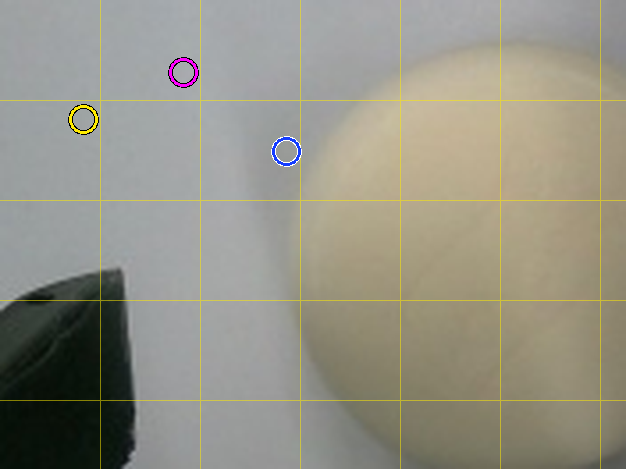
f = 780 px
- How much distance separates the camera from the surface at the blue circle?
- Around 0.149 m
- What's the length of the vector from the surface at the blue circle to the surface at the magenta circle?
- Around 0.025 m
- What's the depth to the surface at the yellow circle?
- Around 0.157 m
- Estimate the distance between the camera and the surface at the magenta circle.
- Around 0.153 m
